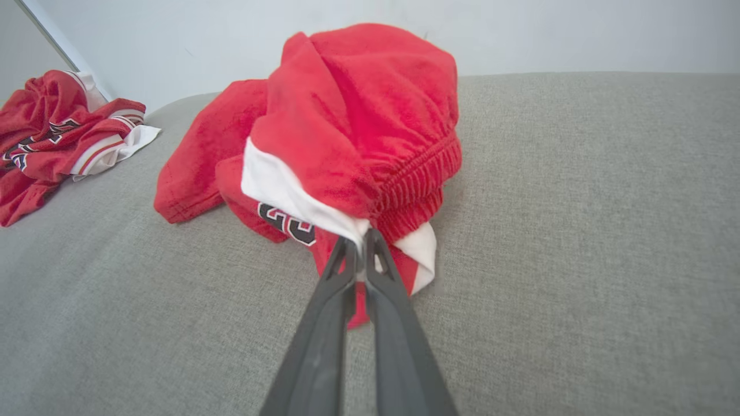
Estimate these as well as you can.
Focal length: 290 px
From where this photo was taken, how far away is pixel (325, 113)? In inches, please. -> approximately 4.3 inches
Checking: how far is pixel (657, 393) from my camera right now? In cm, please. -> approximately 9.5 centimeters
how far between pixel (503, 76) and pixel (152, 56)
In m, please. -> approximately 0.878 meters
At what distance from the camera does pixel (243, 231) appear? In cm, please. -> approximately 19.6 centimeters
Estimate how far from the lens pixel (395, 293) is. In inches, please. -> approximately 2.9 inches
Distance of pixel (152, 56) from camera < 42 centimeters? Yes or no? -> no
